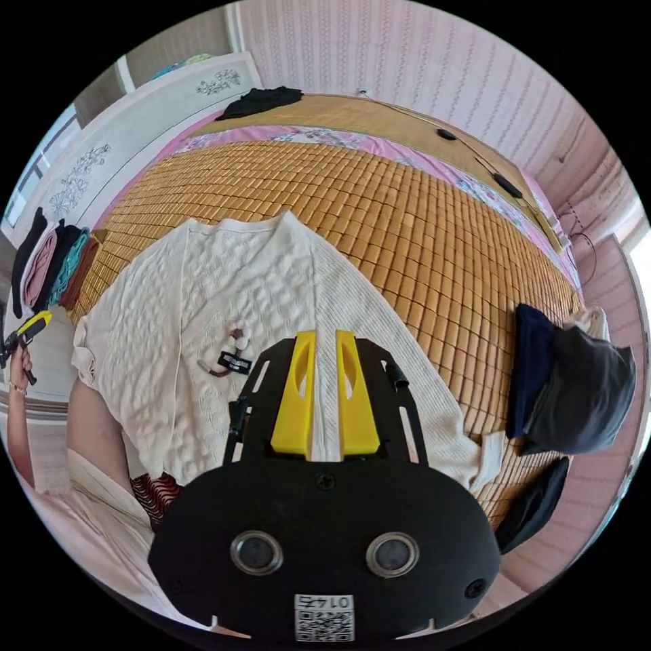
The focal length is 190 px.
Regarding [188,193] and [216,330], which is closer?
[216,330]

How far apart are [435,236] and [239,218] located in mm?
430

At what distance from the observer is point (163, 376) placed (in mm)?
259

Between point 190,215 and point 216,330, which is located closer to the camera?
point 216,330

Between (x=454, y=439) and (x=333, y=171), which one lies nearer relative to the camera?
(x=454, y=439)

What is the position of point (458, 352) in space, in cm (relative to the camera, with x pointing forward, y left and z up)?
(28.3, -23.4, -3.5)

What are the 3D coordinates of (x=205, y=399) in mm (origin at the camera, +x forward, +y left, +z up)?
(257, 186, -106)

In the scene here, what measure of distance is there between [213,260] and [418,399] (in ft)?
1.427

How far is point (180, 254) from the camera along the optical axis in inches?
12.70

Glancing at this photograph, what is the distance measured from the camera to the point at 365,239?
1.101ft

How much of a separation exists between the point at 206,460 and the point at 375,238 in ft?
1.633

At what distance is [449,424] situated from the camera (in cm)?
24.9

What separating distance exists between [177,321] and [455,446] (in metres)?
0.523

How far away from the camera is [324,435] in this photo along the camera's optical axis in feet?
0.799

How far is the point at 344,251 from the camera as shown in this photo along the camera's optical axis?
0.329 meters

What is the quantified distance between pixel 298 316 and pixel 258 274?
0.355 ft

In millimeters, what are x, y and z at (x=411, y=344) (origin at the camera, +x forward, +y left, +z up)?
(283, -140, -19)

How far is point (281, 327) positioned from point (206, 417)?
188 millimetres

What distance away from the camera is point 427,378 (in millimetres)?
269

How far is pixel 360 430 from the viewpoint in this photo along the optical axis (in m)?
0.063

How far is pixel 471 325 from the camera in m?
0.295
